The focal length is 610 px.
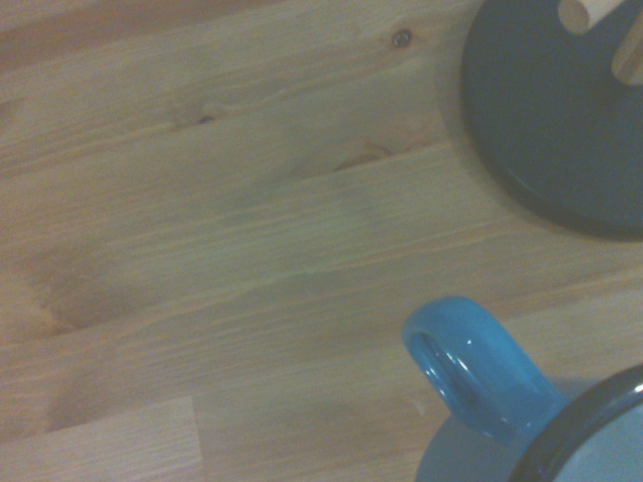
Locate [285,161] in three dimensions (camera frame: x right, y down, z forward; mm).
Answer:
(-19, -41, 318)

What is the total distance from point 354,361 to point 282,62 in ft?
0.54

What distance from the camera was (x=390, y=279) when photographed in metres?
0.30

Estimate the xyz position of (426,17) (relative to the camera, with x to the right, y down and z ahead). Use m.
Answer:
(0.055, -0.118, 0.325)

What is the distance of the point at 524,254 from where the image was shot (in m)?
0.29

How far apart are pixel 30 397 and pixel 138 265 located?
0.08m

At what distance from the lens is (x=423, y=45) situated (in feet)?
1.06

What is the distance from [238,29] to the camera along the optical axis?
341 mm

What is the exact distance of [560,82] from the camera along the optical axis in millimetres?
295

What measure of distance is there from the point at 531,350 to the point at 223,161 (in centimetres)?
17.9

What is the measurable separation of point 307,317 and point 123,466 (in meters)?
0.11

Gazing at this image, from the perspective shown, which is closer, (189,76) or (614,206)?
(614,206)

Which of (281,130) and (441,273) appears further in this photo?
(281,130)

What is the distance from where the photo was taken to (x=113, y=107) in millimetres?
341

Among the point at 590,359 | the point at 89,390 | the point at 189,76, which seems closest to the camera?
the point at 590,359

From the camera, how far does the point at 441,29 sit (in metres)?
0.32

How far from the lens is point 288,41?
33.4 cm
